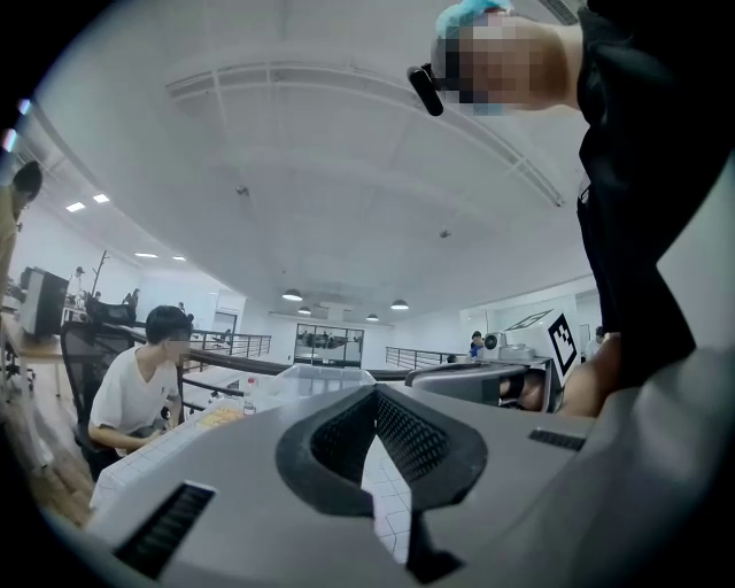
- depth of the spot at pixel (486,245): 342.3 cm
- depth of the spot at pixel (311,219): 342.6 cm
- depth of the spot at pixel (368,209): 309.2 cm
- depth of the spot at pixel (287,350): 757.4 cm
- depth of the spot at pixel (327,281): 641.9 cm
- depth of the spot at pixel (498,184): 208.5 cm
